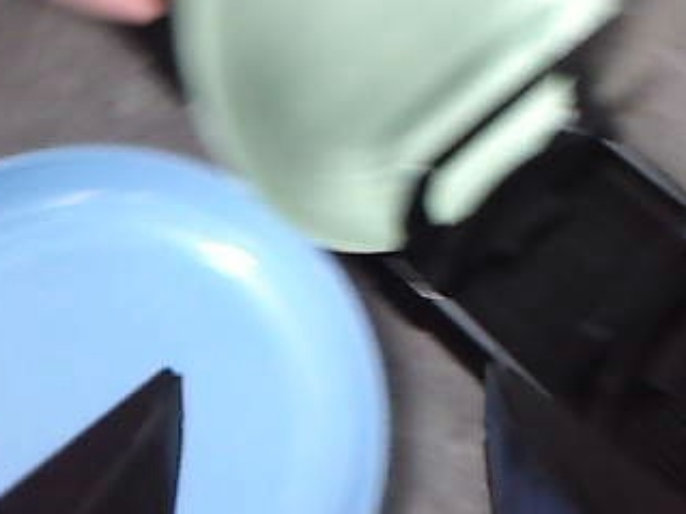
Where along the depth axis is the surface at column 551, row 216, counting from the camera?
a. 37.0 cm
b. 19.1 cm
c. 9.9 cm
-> a
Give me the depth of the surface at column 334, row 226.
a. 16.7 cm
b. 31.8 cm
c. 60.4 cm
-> b
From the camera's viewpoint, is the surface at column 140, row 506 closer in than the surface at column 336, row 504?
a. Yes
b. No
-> a
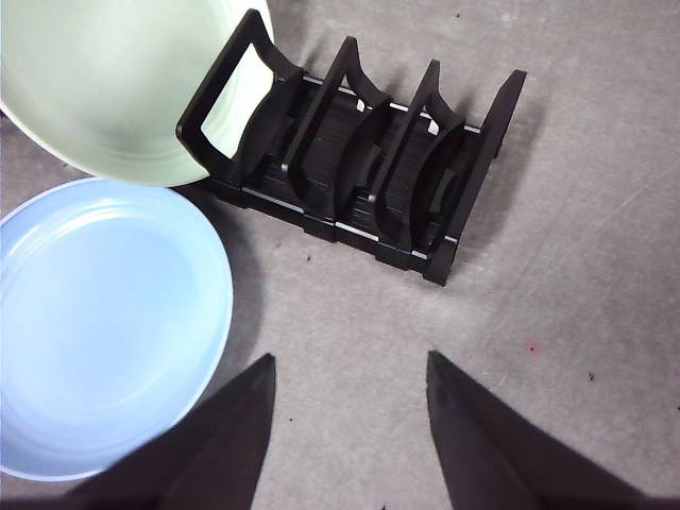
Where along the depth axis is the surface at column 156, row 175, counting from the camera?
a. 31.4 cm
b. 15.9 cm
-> a
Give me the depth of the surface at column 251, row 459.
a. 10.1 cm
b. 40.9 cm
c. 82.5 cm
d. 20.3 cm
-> a
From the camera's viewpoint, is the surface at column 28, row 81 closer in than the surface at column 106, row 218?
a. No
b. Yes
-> b
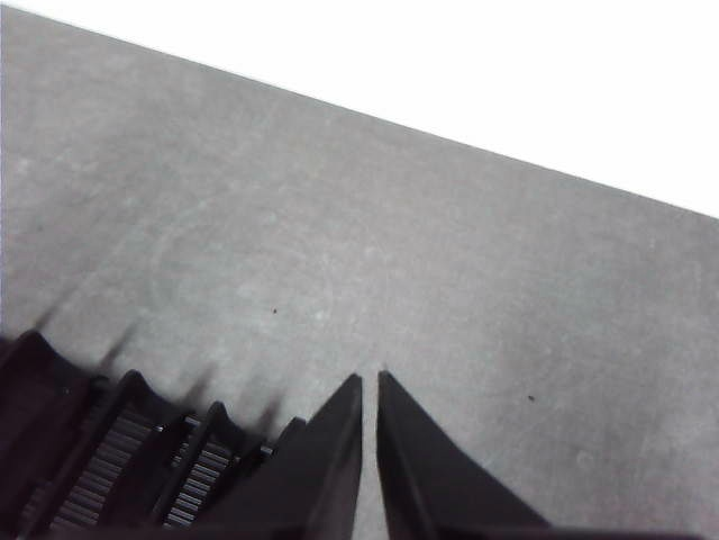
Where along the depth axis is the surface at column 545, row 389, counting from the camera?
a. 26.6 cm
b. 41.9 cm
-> b
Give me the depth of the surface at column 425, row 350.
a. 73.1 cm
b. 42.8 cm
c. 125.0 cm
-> b
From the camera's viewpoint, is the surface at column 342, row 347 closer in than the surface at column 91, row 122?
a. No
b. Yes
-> b
